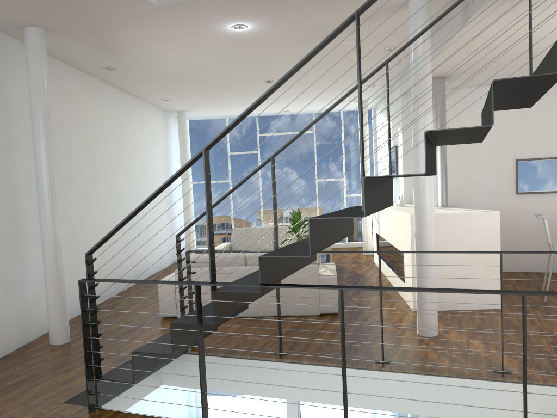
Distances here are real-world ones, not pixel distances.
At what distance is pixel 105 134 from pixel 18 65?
1.59m

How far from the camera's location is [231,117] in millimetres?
8544

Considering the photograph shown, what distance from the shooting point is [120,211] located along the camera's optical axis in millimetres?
5720

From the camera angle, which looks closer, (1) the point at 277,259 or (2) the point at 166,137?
(1) the point at 277,259

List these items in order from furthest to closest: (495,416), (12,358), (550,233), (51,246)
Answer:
1. (550,233)
2. (51,246)
3. (12,358)
4. (495,416)

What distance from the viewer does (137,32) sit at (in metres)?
3.80

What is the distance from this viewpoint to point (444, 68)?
4.67 m

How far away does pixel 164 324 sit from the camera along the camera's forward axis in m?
4.18

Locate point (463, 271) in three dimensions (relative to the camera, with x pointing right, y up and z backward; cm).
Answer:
(159, -43, -415)

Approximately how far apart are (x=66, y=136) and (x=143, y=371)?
2855mm

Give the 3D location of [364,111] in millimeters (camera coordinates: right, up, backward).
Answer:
(1318, 1687, -7416)

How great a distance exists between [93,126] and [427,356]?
13.2 ft

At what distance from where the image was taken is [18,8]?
3.22 metres

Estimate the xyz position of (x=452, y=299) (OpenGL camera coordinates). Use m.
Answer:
(1.50, -0.67, -4.17)

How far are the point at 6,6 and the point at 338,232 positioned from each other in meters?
2.63

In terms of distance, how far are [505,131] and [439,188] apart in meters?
1.28

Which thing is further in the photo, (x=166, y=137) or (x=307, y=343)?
(x=166, y=137)

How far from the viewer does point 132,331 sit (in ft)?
13.2

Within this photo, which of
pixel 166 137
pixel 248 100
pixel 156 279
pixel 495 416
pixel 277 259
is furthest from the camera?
pixel 166 137

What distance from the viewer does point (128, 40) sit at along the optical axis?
398cm

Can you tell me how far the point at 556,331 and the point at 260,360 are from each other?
7.04ft

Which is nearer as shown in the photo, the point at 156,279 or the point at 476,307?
the point at 476,307

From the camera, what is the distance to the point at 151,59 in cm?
460
